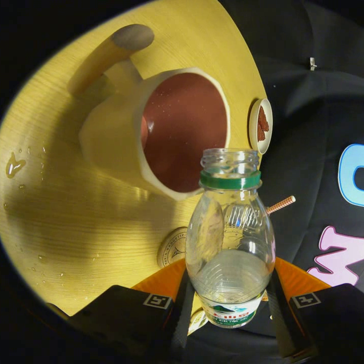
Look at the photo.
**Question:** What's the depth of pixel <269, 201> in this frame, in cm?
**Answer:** 55.1

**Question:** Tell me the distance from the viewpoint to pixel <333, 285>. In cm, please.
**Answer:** 30.9

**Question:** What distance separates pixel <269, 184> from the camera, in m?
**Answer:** 0.566

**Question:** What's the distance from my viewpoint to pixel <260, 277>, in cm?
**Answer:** 7.5

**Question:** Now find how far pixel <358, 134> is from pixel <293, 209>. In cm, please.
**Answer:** 49.0

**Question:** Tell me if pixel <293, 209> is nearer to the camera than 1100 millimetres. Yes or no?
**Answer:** Yes.

